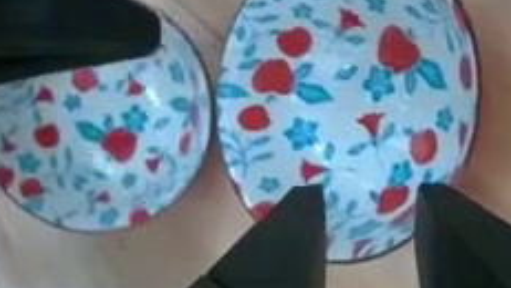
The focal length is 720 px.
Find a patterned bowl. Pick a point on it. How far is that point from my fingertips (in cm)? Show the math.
Where the fingertips would meet: pixel (376, 221), depth ≈ 11.0 cm
Patterned bowl: pixel (346, 87), depth ≈ 27.4 cm
Ahead = object depth - fingertip depth = 27.4 - 11.0 = 16.4 cm
Right of the fingertips ≈ 0.4 cm
Down from the fingertips ≈ -2.2 cm
Distance = sqrt(ahead^2 + right^2 + down^2) = sqrt(16.4^2 + 0.4^2 + (-2.2)^2) = 16.6 cm
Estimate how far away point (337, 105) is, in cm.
27.6
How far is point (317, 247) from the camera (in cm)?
8.5
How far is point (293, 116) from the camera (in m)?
0.283
